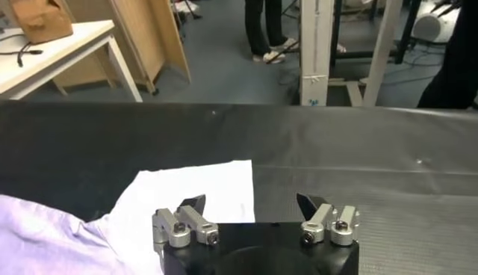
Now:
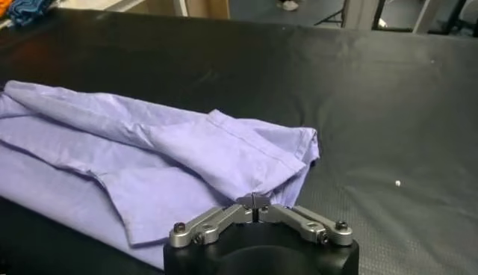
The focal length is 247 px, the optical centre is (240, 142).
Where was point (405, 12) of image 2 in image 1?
[360, 34]
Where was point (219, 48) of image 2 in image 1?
[122, 156]
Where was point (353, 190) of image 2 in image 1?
out of view
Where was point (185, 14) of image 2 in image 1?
[127, 73]
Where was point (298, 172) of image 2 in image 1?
out of view
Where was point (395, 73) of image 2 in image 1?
[377, 186]
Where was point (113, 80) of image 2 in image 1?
out of view
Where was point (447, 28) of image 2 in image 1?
[401, 46]
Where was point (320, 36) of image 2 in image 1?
[263, 118]
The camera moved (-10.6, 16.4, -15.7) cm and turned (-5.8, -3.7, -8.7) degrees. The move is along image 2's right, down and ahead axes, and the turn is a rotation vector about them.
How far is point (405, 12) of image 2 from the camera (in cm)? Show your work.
In image 1: (360, 34)
Lens distortion: small
Corrected for the turn = (360, 34) rotated by (5.8, 3.7, 8.7) degrees = (405, 21)
Disparity in y = 21 - 12 = 9 px, too small to triangulate
Depth ≈ 240.5 cm
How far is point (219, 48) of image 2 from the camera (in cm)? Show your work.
In image 1: (122, 156)
Lens distortion: small
Corrected for the turn = (122, 156) rotated by (5.8, 3.7, 8.7) degrees = (142, 115)
Disparity in x = 142 - 219 = -77 px
Pixels from centre = 142 - 240 = -98 px
Depth = (focal length * move right - pixels from centre * move ahead) / disparity = (247 * (-10.6) - (-98) * (-15.7)) / (-77) = (-2618.2 - 1538.6) / (-77) = -4156.8 / (-77) = 54.0 cm
